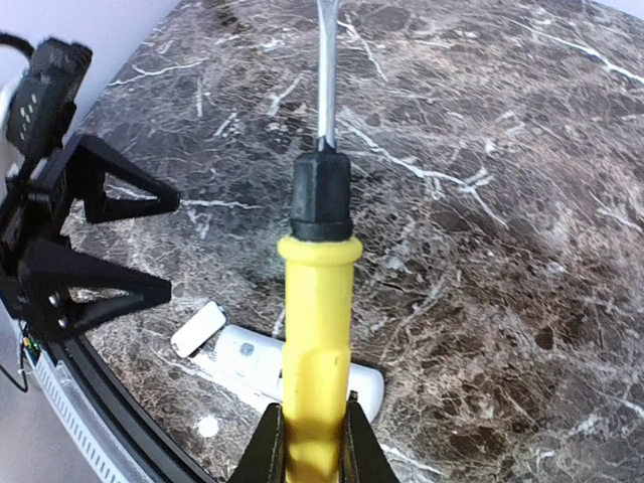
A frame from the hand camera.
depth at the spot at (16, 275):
5.2 inches
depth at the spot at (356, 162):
12.3 inches
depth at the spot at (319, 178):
2.9 inches
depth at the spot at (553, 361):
7.9 inches
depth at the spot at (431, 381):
9.0 inches
